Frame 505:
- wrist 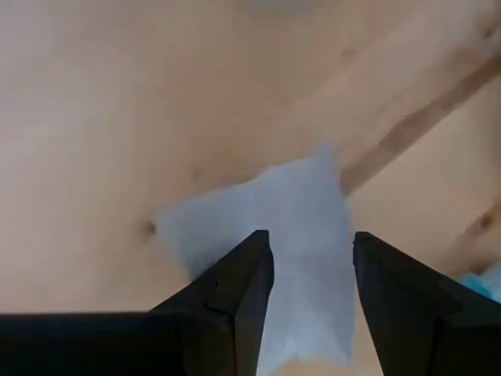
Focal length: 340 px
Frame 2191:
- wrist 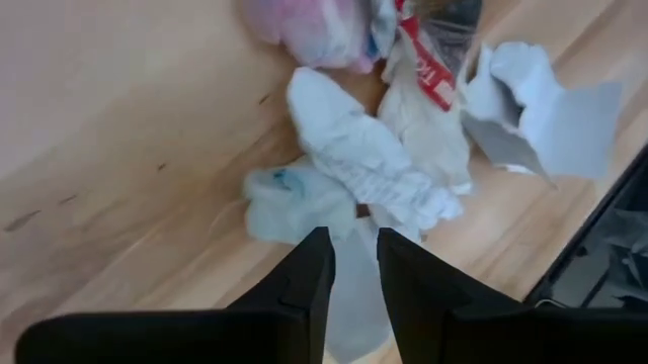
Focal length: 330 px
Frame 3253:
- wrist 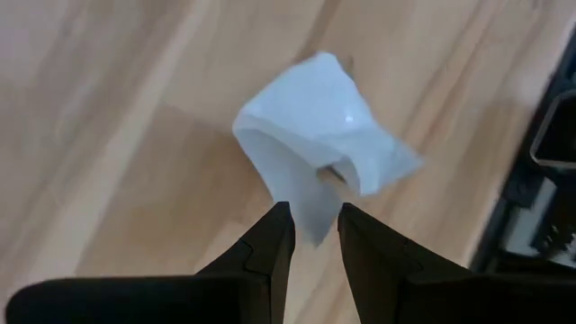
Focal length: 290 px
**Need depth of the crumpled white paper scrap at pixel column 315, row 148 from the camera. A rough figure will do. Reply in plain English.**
The photo places the crumpled white paper scrap at pixel column 315, row 148 at a depth of 13 cm.

